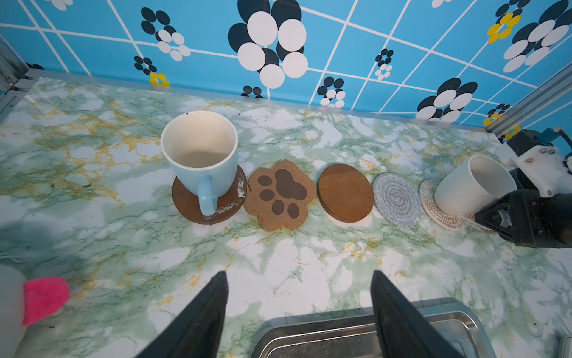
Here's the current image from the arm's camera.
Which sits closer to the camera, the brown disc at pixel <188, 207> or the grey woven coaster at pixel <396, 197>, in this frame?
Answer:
the brown disc
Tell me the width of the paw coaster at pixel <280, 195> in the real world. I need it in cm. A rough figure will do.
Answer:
12 centimetres
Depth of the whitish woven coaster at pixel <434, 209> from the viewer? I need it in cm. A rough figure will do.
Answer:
41 centimetres
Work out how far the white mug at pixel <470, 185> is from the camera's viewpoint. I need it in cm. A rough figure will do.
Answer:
34 centimetres
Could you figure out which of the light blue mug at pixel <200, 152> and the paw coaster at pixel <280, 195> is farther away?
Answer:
the paw coaster
